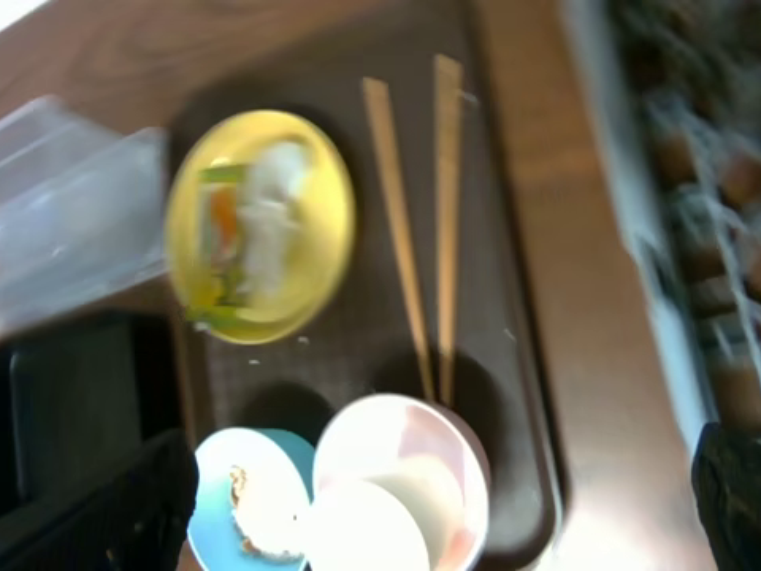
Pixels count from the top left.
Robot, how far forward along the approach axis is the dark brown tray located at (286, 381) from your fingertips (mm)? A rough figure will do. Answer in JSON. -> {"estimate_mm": 266}
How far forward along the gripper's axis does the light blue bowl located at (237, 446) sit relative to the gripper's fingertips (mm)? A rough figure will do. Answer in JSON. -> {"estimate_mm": 236}
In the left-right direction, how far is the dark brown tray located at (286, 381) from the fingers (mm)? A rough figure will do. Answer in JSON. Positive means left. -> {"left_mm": 120}
